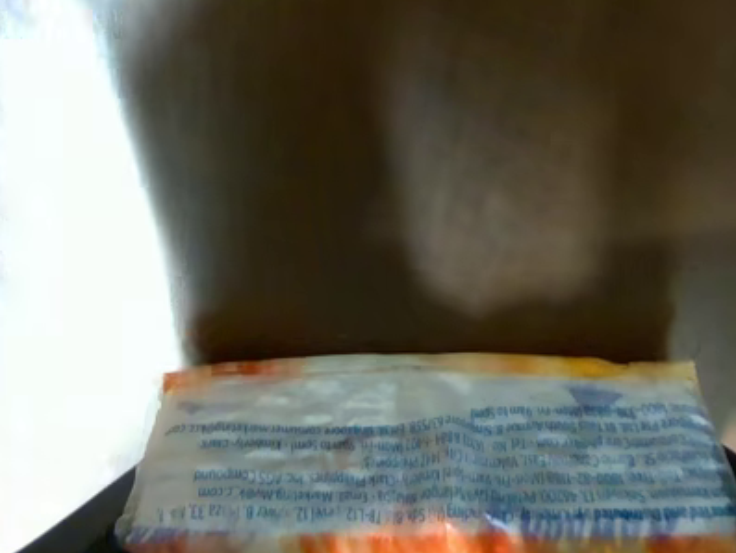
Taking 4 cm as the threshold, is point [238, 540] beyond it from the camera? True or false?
true
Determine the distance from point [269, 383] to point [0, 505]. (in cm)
8.1 cm
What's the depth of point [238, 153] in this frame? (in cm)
6.5 cm
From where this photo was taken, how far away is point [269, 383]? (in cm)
7.6 cm
